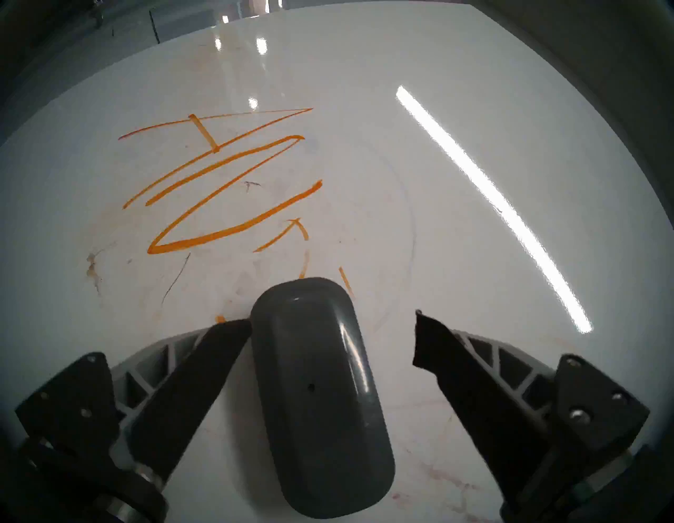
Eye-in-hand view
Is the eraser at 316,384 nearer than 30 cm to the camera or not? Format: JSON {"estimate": true}
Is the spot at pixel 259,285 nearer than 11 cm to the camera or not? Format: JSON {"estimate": false}
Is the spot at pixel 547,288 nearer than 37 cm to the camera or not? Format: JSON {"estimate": true}
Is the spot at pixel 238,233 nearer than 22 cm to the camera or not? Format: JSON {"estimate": true}
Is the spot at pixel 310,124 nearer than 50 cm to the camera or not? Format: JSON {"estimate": true}
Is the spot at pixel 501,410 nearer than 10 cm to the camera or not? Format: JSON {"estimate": true}
